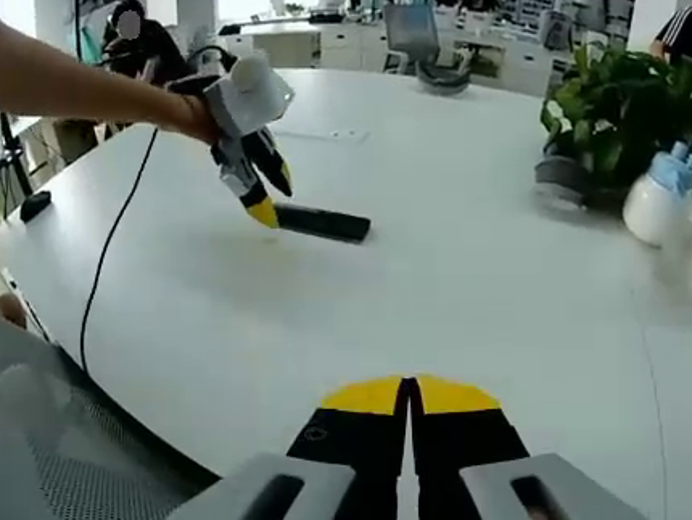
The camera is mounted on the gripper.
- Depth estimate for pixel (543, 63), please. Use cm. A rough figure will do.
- Roughly 197 centimeters.
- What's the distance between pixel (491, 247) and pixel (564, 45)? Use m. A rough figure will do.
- Roughly 3.32 meters.
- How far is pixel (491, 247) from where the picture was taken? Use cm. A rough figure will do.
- Roughly 39 centimeters.
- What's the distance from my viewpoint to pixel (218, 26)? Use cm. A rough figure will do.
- Roughly 388 centimeters.
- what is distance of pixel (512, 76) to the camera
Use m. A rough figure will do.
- Roughly 2.16 meters.
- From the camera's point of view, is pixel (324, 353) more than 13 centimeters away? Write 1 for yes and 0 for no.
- 1
